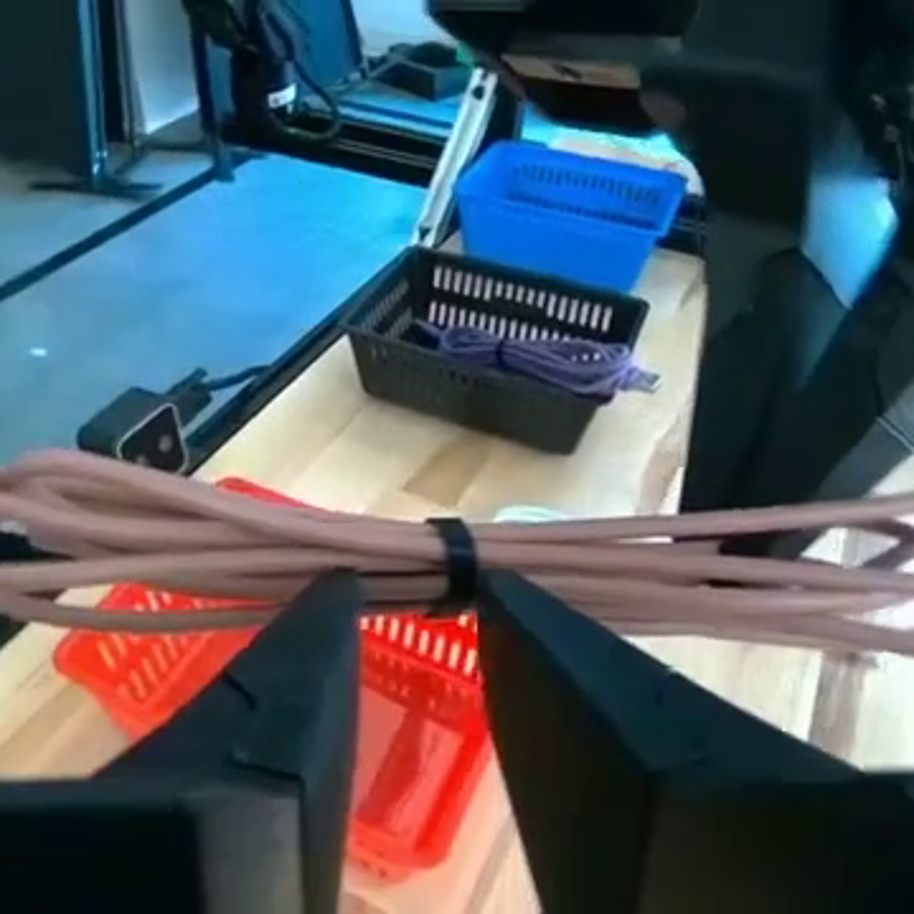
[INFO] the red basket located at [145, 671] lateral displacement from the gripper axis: 0.094m left
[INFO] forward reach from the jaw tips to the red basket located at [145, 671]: 0.189m
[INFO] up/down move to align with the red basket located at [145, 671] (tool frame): 0.143m down
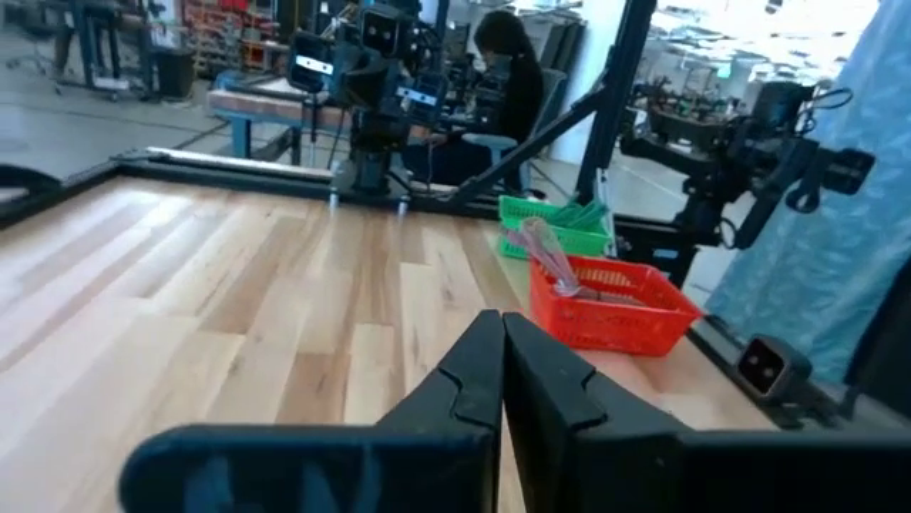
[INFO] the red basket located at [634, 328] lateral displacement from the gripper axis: 0.159m right
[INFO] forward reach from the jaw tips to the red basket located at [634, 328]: 0.301m
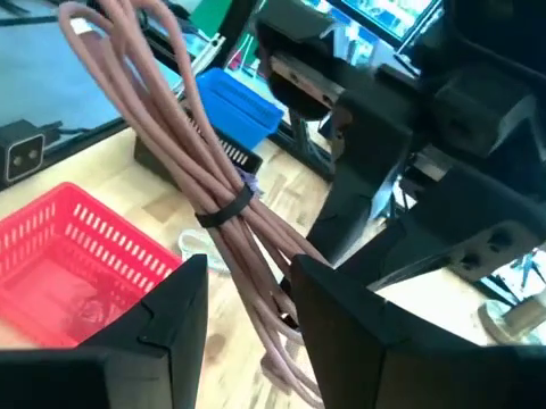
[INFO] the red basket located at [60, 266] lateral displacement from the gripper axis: 0.151m left
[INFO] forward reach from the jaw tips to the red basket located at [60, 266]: 0.188m
